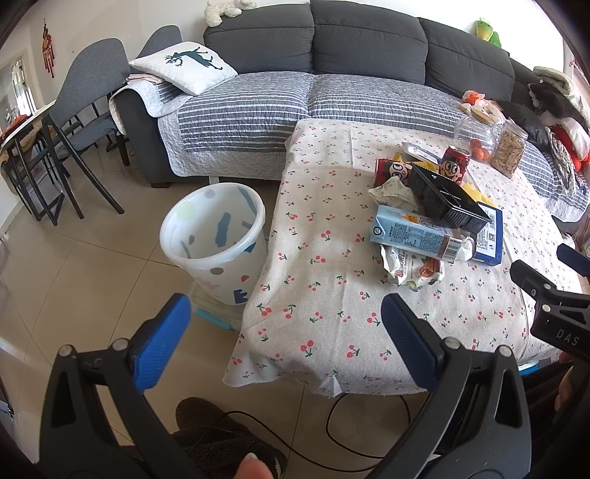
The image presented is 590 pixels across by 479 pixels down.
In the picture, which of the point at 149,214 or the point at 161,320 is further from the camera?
the point at 149,214

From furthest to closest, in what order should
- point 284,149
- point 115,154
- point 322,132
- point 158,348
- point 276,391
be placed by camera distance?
point 115,154, point 284,149, point 322,132, point 276,391, point 158,348

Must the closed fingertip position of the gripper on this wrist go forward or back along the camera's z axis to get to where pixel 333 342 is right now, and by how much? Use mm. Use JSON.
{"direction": "forward", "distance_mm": 76}

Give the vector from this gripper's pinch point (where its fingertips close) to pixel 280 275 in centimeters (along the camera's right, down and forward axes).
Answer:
(-0.6, 1.8, 14.4)

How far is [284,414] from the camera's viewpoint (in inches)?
15.46

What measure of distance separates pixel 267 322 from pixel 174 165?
797 millimetres

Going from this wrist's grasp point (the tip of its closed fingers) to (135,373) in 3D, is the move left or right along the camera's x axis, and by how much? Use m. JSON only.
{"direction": "left", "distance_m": 0.050}

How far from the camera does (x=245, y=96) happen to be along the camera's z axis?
0.62 m

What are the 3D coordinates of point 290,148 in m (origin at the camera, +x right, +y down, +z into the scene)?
(0.012, -0.188, 0.488)

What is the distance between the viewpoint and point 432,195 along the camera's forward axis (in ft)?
0.78

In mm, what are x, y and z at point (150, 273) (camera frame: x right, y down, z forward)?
(-453, 141, 659)

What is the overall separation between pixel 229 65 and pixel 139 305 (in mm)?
1071

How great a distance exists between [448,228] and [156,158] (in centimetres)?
100.6

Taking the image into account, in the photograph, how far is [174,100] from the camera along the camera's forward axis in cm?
68.0

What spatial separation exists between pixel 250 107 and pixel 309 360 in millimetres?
667

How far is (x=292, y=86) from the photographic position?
0.68 meters

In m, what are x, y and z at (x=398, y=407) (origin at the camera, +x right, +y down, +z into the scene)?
(0.277, 0.430, 0.376)

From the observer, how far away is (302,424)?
37.5cm

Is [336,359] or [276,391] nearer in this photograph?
[336,359]

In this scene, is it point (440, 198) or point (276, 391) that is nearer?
point (440, 198)

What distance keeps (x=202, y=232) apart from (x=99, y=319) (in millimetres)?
547

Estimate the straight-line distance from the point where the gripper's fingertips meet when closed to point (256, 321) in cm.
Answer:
12.7

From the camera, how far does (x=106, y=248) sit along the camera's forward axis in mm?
747

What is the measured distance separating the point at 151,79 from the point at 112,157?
3.899 ft

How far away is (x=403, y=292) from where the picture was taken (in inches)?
9.29

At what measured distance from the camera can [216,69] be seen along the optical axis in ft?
2.45

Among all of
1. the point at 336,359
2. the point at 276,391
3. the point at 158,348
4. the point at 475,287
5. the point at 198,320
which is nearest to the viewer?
the point at 158,348
